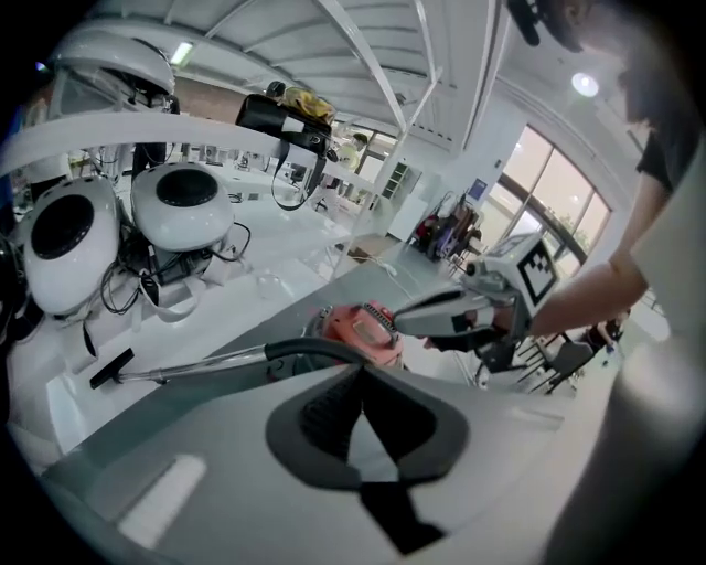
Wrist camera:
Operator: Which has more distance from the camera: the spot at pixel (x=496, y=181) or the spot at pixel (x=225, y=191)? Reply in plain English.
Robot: The farther one is the spot at pixel (x=496, y=181).
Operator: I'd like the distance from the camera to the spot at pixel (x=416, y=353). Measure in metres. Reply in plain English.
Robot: It's 1.012 meters away.
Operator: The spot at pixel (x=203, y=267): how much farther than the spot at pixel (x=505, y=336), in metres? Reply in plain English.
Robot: Looks like 0.220 meters.
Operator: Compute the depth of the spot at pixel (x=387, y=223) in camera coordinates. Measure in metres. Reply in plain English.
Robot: It's roughly 3.667 meters from the lens.
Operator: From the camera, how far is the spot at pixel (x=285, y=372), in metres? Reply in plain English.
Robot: Close to 0.524 meters.
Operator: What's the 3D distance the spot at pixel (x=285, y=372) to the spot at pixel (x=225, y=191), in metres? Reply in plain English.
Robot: 0.646 meters
